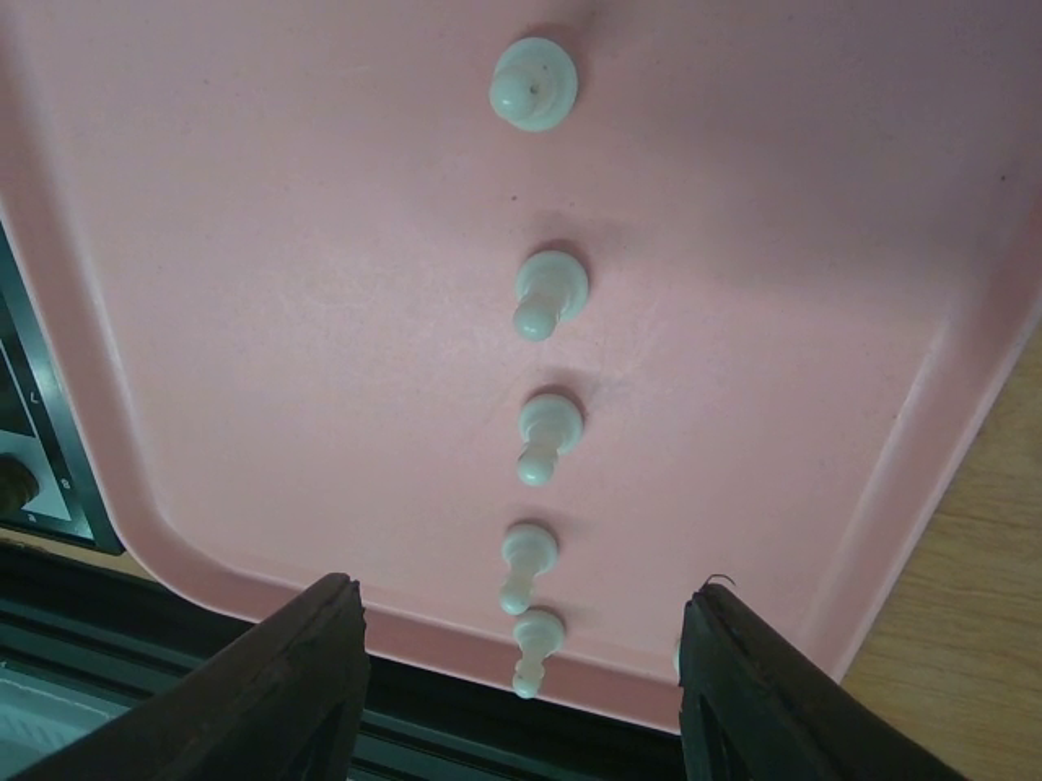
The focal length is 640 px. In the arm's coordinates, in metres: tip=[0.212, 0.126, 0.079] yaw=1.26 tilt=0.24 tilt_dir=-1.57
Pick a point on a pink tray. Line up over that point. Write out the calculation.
Pink tray: at (277, 212)
Going straight down, the gripper lands at: (594, 395)
Error right in the picture ~ -0.076 m
Error up in the picture ~ 0.040 m
Picture right, in the arm's axes = (cos(yaw), sin(yaw)) = (cos(1.26), sin(1.26)) = (0.306, 0.952)
Picture up, in the arm's axes = (-sin(yaw), cos(yaw)) = (-0.952, 0.306)
Move = error right * picture right + error up * picture up = -0.076 * (0.306, 0.952) + 0.040 * (-0.952, 0.306) = (-0.061, -0.060) m
Goal = tip + move = (0.212, 0.126) + (-0.061, -0.060) = (0.151, 0.066) m
Length of the move = sqrt((-0.061)**2 + (-0.060)**2) = 0.086 m
Lined up to begin with (within 0.02 m)? 0.086 >= 0.02, so no
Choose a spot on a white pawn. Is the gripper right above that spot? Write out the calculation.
White pawn: at (529, 545)
Going straight down, the gripper lands at: (594, 395)
Error right in the picture ~ -0.014 m
Error up in the picture ~ -0.047 m
Picture right, in the arm's axes = (cos(yaw), sin(yaw)) = (cos(1.26), sin(1.26)) = (0.306, 0.952)
Picture up, in the arm's axes = (-sin(yaw), cos(yaw)) = (-0.952, 0.306)
Move = error right * picture right + error up * picture up = -0.014 * (0.306, 0.952) + (-0.047) * (-0.952, 0.306) = (0.040, -0.028) m
Goal = tip + move = (0.212, 0.126) + (0.040, -0.028) = (0.252, 0.098) m
Length of the move = sqrt(0.040**2 + (-0.028)**2) = 0.049 m
Lined up (within 0.02 m)? 0.049 >= 0.02, so no
